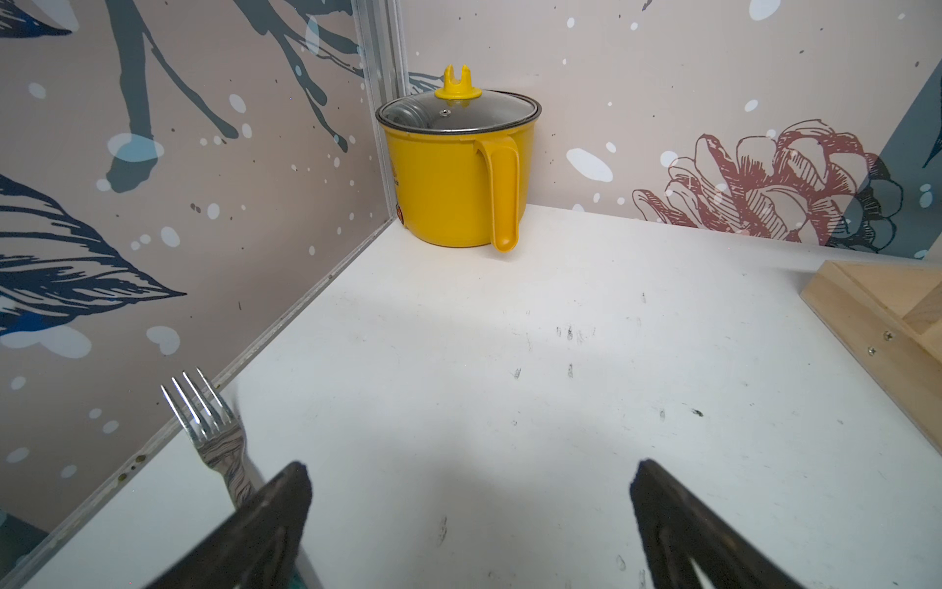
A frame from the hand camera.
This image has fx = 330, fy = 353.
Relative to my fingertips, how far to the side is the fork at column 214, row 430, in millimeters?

Left 164 millimeters.

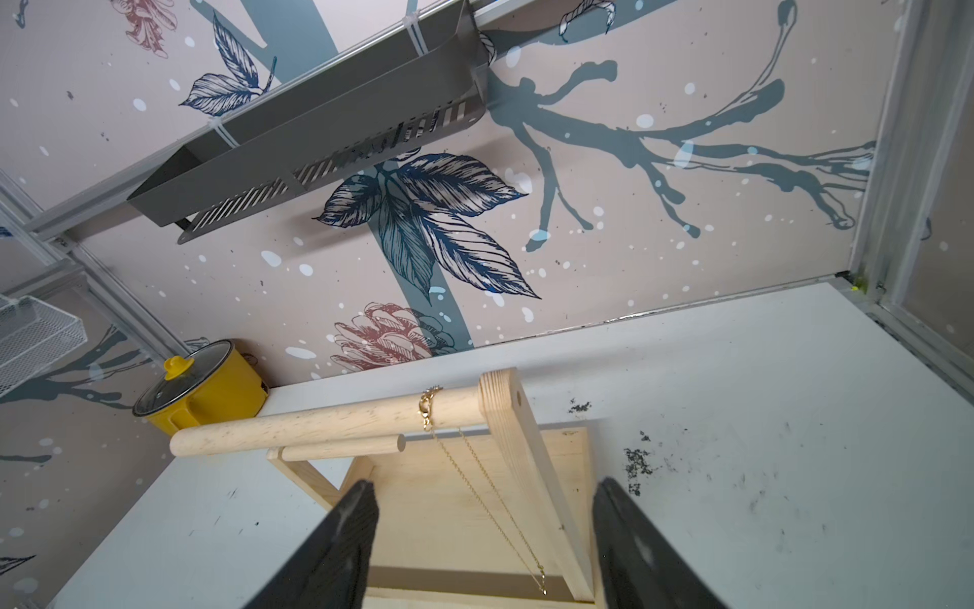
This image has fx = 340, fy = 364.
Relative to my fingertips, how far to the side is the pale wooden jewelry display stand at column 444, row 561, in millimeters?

Left 42 millimeters.

